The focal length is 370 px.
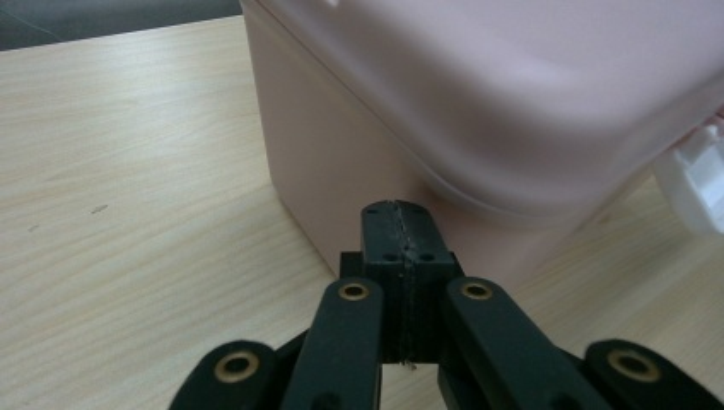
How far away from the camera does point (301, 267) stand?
8.23 inches

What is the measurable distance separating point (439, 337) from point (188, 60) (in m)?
0.331

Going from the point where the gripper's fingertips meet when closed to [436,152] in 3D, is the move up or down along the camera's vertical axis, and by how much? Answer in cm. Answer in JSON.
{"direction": "up", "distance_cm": 1.7}

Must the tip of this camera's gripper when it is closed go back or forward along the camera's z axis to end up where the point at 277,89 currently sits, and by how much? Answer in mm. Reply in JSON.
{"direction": "forward", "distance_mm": 51}

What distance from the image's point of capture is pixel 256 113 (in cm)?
28.6

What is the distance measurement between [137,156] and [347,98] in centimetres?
21.2

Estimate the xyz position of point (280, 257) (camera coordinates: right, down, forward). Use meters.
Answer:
(-0.046, 0.030, 0.212)

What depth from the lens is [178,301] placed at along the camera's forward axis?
0.190 metres

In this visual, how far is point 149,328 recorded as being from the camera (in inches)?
7.06

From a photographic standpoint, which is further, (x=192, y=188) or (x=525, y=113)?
(x=192, y=188)

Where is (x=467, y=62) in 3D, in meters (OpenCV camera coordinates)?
(0.024, -0.032, 0.082)

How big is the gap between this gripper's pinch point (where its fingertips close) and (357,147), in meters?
0.027

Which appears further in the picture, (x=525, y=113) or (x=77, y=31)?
(x=77, y=31)

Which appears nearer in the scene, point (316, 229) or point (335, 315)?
point (335, 315)

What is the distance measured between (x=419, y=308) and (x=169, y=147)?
9.26 inches

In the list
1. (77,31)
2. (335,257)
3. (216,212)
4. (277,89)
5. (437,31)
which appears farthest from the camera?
(77,31)

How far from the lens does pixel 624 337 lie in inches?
8.01

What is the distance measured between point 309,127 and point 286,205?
0.092 m

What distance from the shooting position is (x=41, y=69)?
29.4cm

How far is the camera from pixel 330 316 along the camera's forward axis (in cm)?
6.4

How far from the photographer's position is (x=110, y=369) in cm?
16.7

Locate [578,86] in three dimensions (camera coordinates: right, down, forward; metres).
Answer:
(0.047, -0.026, 0.080)

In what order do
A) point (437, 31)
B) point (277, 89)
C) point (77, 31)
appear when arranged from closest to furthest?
point (437, 31), point (277, 89), point (77, 31)

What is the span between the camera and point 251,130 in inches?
10.77

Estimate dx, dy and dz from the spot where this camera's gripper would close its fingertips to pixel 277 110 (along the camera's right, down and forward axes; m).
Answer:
(-0.050, -0.051, 0.062)

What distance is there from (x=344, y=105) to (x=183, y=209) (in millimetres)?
164

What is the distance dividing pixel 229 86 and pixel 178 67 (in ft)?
0.170
